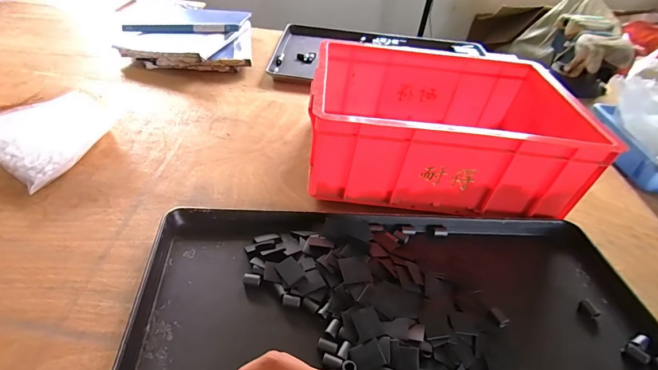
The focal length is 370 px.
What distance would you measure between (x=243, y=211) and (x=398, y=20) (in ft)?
8.001

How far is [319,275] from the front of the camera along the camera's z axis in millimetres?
434

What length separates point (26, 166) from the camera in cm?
50.7

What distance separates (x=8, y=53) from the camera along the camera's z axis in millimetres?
851

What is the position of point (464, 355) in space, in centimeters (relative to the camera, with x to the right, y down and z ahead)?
(14.4, 18.4, 40.1)

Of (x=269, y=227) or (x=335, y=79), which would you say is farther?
(x=335, y=79)

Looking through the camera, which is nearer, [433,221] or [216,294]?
[216,294]

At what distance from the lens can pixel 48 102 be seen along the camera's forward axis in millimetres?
672

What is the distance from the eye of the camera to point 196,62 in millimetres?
831

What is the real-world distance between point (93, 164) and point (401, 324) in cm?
53.2

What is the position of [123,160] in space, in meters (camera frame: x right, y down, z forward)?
(-0.351, -0.042, 0.593)

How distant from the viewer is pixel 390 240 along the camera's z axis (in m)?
0.513

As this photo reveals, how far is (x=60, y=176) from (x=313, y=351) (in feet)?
1.543

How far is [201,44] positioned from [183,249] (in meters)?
0.662

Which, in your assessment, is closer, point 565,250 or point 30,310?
point 30,310

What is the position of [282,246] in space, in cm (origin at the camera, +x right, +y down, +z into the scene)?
(-6.2, 8.1, 46.8)

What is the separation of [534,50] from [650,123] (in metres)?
1.746

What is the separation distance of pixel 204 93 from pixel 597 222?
78.8 cm

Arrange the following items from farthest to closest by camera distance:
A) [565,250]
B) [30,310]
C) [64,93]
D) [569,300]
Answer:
1. [64,93]
2. [565,250]
3. [569,300]
4. [30,310]

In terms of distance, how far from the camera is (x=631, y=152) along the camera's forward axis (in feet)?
2.534

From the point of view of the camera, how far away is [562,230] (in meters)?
0.578

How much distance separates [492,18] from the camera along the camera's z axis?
2578 millimetres

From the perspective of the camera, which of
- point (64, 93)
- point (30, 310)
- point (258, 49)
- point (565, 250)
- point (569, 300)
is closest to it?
point (30, 310)
